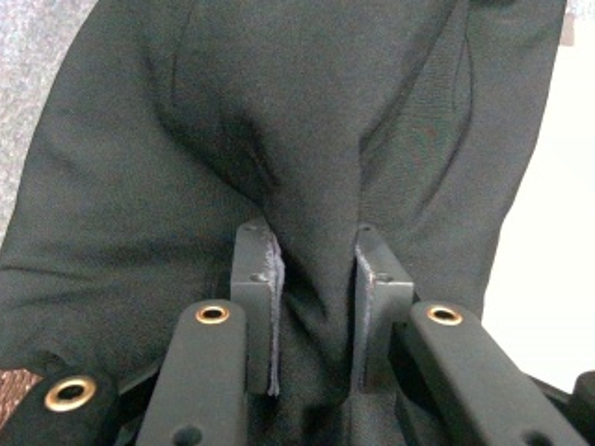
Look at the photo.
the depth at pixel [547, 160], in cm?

Approximately 43.6 cm

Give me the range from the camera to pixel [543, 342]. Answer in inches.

Approximately 15.1 in

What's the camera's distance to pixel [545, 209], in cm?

Approximately 42.2 cm

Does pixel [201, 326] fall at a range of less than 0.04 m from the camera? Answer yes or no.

No

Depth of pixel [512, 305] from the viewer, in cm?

Approximately 39.4 cm

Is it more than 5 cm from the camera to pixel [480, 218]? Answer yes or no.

Yes

